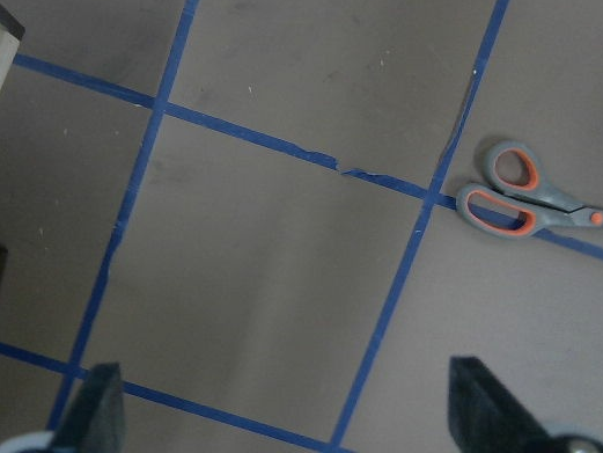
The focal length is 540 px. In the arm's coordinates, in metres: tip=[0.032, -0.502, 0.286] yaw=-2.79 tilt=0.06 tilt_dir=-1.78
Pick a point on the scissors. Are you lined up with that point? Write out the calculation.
Scissors: at (542, 206)
Going straight down, the gripper lands at: (247, 229)
Offset right in the image ≈ 0.244 m
Offset up in the image ≈ 0.013 m
Image right, in the arm's axes = (cos(yaw), sin(yaw)) = (cos(-2.79), sin(-2.79)) = (-0.939, -0.344)
Image up, in the arm's axes = (-sin(yaw), cos(yaw)) = (0.344, -0.939)
Move = offset right × image right + offset up × image up = 0.244 × (-0.939, -0.344) + 0.013 × (0.344, -0.939) = (-0.225, -0.096) m
Target = tip + move = (0.032, -0.502) + (-0.225, -0.096) = (-0.193, -0.598) m
Length of the move = √((-0.225)² + (-0.096)²) = 0.245 m
Lined up (within 0.02 m)? 0.245 ≥ 0.02, so no
